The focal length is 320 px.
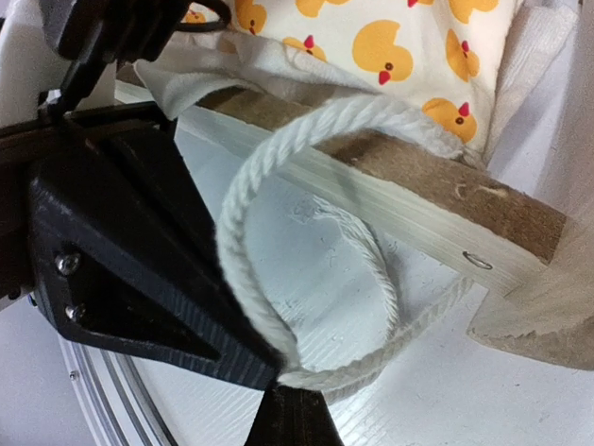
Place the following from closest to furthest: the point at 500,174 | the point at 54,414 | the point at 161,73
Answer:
the point at 161,73 < the point at 500,174 < the point at 54,414

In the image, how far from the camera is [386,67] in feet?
0.24

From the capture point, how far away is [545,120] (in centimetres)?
17.0

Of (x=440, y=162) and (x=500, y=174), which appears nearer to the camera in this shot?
(x=440, y=162)

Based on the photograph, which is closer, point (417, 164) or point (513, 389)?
point (417, 164)

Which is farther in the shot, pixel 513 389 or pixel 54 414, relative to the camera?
pixel 54 414

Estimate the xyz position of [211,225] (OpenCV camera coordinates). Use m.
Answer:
(-0.023, 0.001, 0.087)

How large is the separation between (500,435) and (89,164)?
0.717 ft

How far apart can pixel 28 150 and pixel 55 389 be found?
38.5 cm

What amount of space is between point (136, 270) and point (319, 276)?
148mm

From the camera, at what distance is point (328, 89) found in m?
0.09

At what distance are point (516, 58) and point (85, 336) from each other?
0.17 m

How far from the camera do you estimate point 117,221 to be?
0.07m

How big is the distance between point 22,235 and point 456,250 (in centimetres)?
12.5

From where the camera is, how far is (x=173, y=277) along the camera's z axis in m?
0.07

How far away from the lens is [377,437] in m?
0.16

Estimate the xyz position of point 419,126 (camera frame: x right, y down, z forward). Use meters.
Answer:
(0.029, -0.022, 0.070)

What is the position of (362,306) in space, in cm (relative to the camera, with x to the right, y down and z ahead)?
(3.9, 5.0, 18.8)

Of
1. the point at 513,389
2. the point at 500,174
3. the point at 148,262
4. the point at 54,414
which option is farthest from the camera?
the point at 54,414

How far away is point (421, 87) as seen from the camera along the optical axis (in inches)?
2.81

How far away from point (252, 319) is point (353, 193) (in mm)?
46

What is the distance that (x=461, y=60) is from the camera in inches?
2.72

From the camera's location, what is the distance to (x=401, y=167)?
7.5 centimetres
